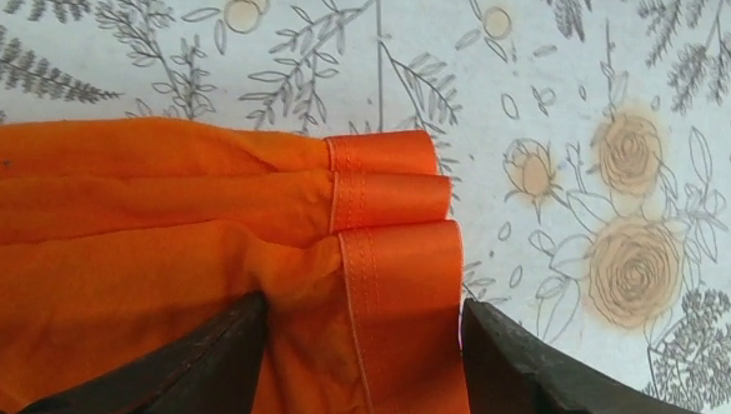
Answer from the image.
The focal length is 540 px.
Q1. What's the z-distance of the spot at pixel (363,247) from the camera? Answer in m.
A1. about 0.133 meters

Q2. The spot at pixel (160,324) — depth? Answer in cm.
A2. about 13.1 centimeters

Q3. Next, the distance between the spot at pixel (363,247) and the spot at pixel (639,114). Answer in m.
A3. about 0.116 meters

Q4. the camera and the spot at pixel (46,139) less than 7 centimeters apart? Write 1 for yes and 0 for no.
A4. 0

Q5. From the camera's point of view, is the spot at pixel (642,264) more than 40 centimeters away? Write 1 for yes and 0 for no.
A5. 0

